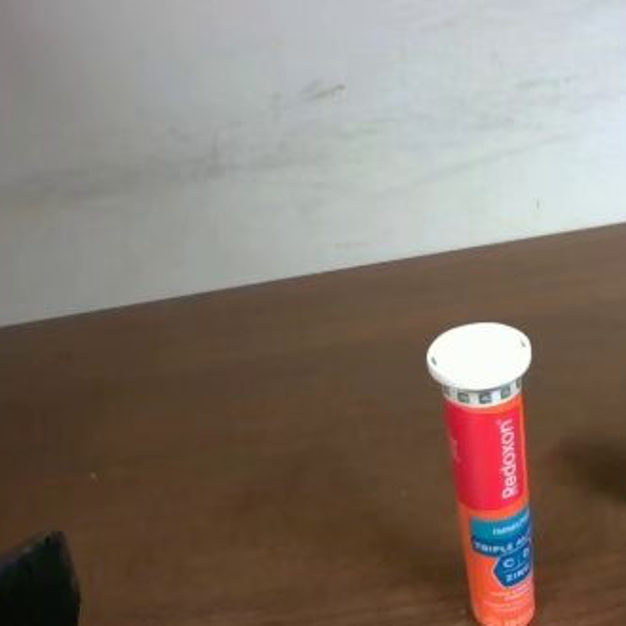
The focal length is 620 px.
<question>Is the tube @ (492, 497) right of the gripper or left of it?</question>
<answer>right</answer>
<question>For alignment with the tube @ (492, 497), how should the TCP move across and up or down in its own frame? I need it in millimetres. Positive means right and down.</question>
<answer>40, 72</answer>
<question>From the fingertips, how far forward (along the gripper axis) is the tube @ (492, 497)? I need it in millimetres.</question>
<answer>100</answer>
